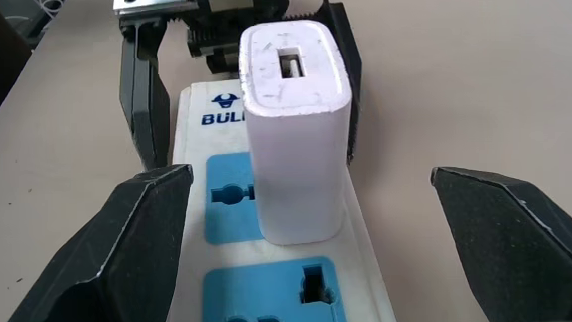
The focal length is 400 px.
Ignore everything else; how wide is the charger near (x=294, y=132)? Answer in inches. Looks like 0.9 inches.
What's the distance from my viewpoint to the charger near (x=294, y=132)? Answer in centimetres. Somewhere near 9.0 centimetres.
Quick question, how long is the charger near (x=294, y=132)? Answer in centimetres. 6.3 centimetres or so.
